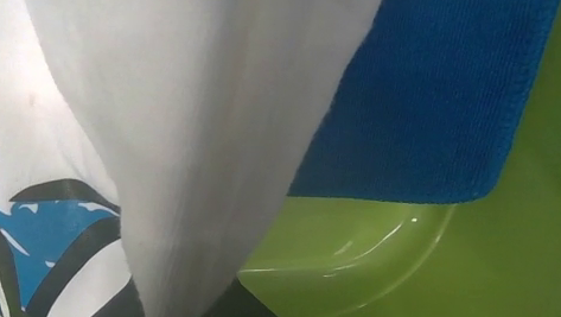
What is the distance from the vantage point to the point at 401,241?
0.24 m

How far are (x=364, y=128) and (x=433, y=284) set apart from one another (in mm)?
81

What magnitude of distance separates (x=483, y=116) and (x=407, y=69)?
0.104 ft

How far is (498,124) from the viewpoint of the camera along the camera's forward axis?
19.5cm

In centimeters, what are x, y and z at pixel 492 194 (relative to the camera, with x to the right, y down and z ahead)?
(7.9, 1.4, 21.1)

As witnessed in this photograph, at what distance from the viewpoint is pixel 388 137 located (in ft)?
0.65

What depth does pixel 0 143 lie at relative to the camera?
163mm

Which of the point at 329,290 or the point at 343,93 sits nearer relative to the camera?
the point at 343,93

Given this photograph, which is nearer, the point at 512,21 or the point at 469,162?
the point at 512,21

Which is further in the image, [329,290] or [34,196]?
[329,290]

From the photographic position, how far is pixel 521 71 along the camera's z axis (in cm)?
18.7

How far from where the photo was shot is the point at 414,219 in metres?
0.24

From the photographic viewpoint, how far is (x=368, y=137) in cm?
19.9

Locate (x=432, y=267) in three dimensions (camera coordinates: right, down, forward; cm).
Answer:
(6.4, 4.8, 23.4)

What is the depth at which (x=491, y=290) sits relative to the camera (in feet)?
0.70

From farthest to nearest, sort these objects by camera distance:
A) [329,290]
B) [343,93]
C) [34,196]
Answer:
[329,290] > [343,93] > [34,196]

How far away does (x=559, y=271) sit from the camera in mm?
187

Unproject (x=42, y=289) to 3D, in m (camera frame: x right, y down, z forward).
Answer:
(-0.095, 0.052, 0.190)

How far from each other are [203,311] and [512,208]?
0.15 m

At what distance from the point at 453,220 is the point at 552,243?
0.148 feet

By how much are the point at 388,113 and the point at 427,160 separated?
0.96 inches

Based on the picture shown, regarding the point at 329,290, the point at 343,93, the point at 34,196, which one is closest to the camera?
the point at 34,196

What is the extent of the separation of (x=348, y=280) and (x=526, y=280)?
0.238 ft
